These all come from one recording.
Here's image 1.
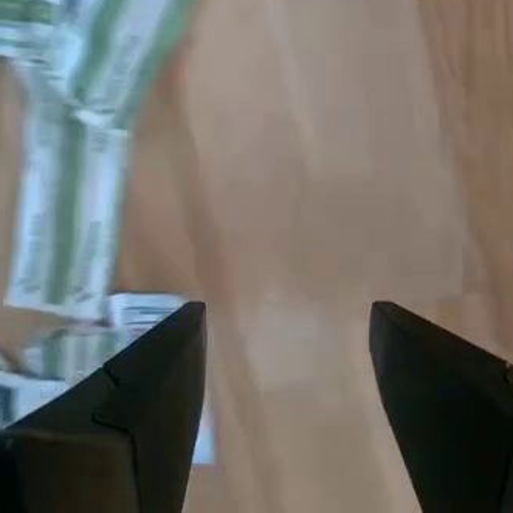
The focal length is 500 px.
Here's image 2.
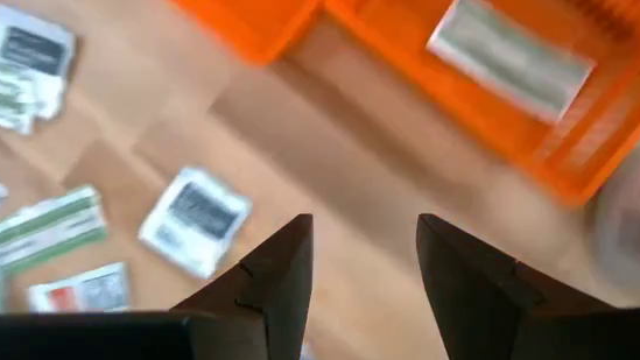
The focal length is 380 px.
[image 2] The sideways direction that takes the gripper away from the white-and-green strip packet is left.
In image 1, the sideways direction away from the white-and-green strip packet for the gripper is right.
